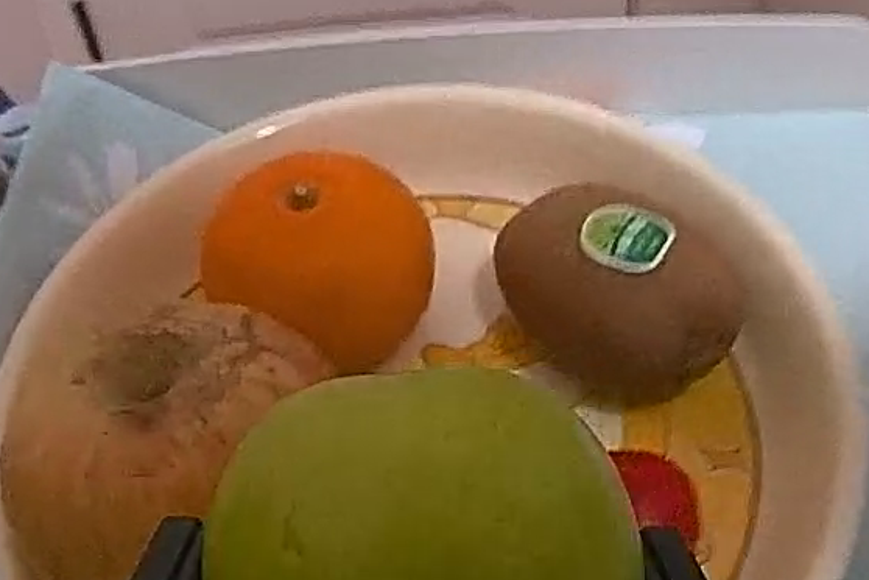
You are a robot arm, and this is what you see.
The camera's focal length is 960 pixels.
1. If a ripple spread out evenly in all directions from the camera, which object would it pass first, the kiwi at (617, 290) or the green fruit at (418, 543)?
the green fruit
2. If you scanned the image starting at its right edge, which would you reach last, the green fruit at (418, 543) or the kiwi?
the green fruit
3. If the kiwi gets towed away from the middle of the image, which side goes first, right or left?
right
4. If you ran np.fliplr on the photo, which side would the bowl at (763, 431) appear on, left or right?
left
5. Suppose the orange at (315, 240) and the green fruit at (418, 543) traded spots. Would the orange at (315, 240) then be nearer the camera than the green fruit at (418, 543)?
yes
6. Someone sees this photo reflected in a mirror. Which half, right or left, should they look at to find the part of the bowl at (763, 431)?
left
